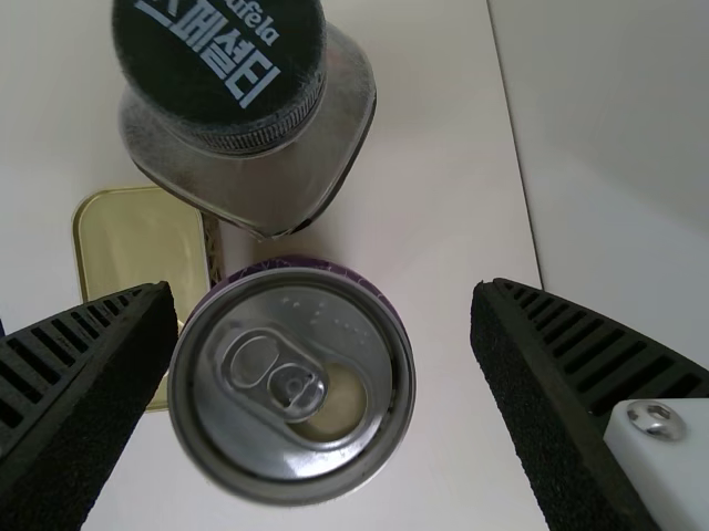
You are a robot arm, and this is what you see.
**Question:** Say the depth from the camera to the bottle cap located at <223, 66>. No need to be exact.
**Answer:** Approximately 0.08 m.

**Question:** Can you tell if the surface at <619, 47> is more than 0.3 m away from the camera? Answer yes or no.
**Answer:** No.

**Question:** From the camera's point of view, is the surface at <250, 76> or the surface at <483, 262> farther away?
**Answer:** The surface at <483, 262>.

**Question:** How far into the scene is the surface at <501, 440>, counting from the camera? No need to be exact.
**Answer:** Approximately 0.26 m.

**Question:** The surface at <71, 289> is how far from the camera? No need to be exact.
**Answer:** Approximately 0.23 m.

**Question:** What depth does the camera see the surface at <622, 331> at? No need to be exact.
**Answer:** Approximately 0.08 m.

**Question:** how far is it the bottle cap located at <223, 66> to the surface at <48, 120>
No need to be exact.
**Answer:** Approximately 0.21 m.

